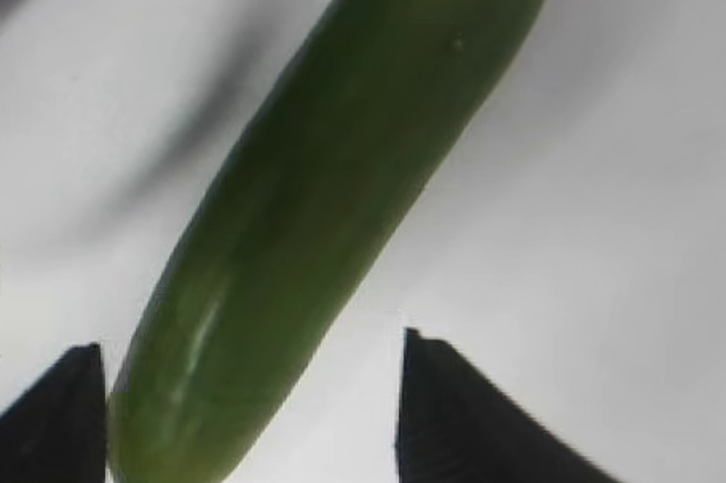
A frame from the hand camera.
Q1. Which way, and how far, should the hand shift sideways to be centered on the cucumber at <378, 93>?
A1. 2.8 cm right.

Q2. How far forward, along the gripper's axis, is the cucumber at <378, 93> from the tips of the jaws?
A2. Estimated 6.5 cm.

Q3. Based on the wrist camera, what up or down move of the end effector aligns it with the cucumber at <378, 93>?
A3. I'd say 3.1 cm up.

